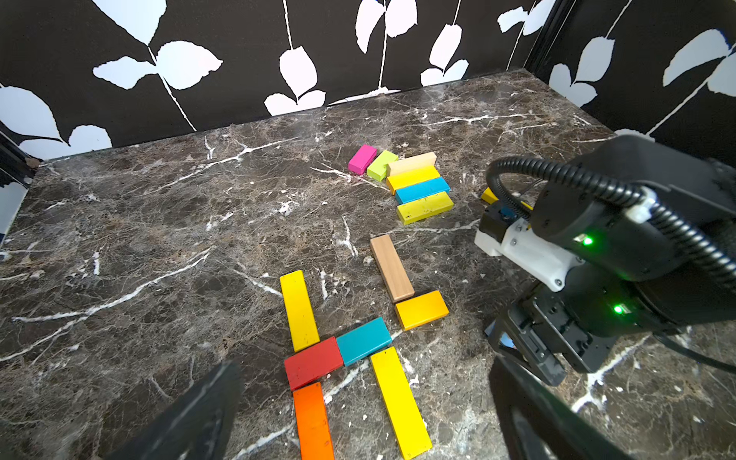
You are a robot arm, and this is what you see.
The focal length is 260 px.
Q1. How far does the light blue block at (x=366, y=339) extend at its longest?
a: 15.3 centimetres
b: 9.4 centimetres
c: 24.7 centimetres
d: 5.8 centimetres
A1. d

